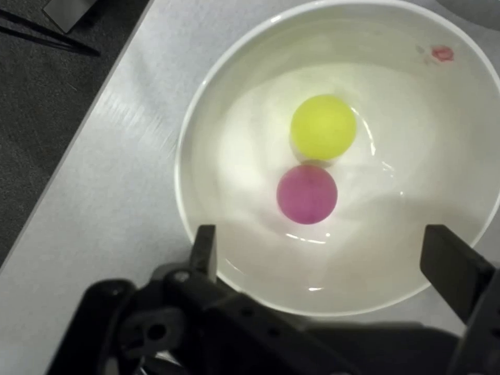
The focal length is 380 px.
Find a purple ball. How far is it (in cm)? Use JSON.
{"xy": [308, 195], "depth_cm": 24.6}
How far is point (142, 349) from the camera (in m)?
0.11
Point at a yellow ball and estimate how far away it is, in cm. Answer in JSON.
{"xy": [322, 127], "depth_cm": 22.3}
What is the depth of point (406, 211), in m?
0.25
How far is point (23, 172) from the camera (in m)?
1.12
